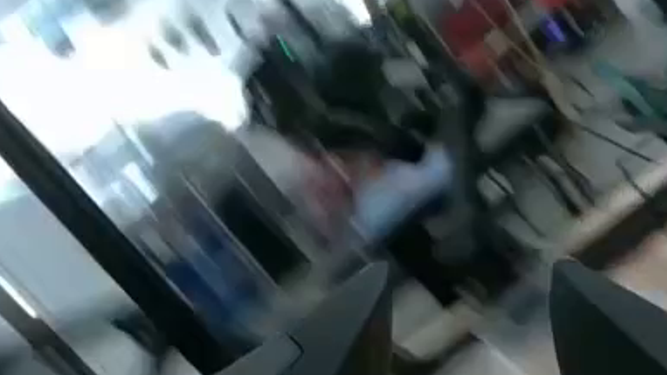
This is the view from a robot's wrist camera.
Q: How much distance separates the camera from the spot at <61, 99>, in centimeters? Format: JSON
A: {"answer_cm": 324}
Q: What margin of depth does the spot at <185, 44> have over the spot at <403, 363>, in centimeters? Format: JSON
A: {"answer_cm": 251}
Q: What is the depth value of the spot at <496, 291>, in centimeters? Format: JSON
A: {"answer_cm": 71}
